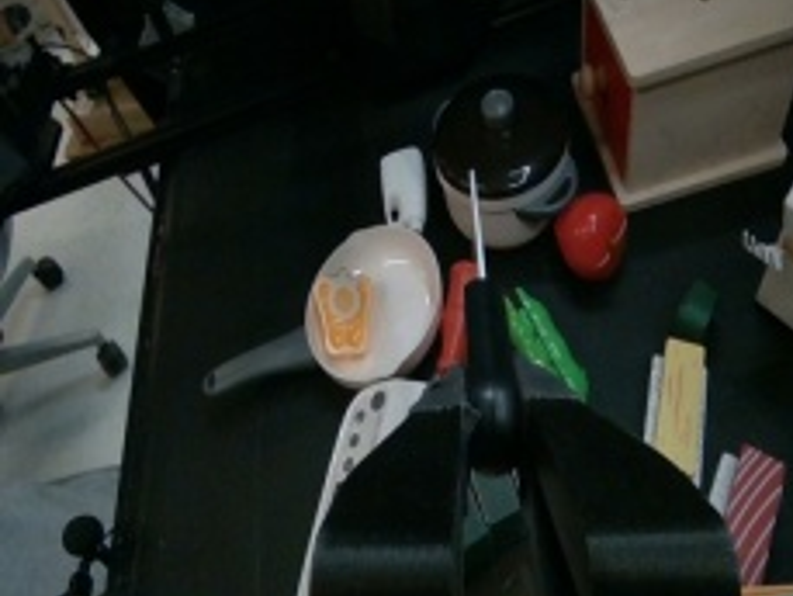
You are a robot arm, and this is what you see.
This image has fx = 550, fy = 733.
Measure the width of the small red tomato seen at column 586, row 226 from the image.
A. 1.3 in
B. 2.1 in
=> B.
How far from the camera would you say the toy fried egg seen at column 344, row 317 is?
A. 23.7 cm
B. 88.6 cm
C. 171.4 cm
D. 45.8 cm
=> D.
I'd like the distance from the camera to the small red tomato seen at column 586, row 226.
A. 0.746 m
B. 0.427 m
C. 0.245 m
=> B.
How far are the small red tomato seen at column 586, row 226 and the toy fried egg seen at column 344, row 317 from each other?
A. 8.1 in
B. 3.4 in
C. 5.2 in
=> A.
